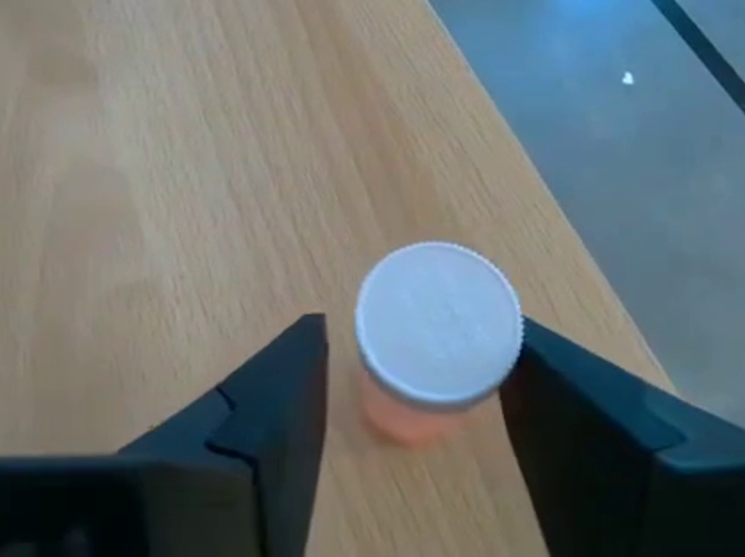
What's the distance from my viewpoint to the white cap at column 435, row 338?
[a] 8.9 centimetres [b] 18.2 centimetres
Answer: [a] 8.9 centimetres
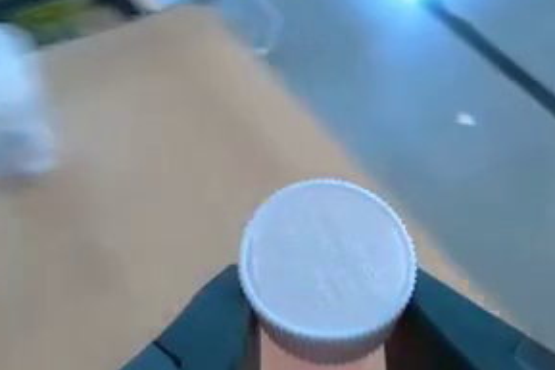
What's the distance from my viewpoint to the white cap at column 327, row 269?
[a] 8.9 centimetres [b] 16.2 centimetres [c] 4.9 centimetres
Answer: [a] 8.9 centimetres
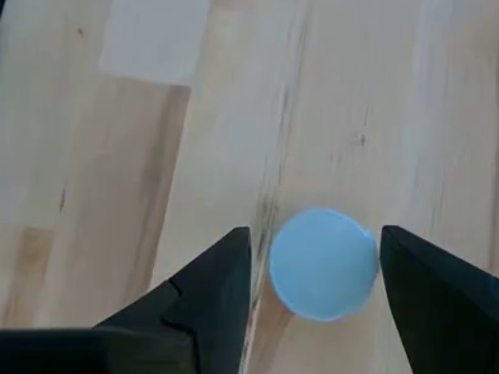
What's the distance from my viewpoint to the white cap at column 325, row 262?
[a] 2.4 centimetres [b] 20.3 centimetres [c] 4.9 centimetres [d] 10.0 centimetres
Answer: [d] 10.0 centimetres
